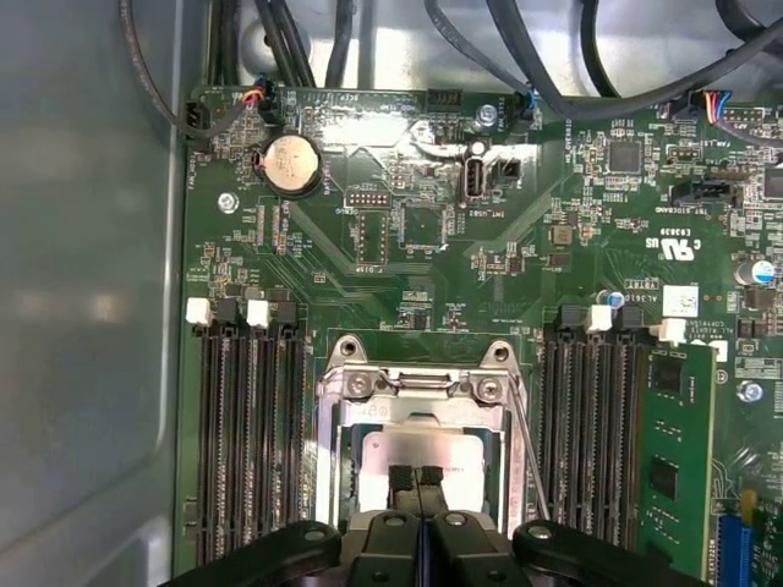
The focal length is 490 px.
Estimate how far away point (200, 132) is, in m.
0.16
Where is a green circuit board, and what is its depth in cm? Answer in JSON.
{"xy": [400, 262], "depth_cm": 17.9}
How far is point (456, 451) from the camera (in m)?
0.17
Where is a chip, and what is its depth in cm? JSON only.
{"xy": [624, 152], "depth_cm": 17.9}
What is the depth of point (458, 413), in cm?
17.1
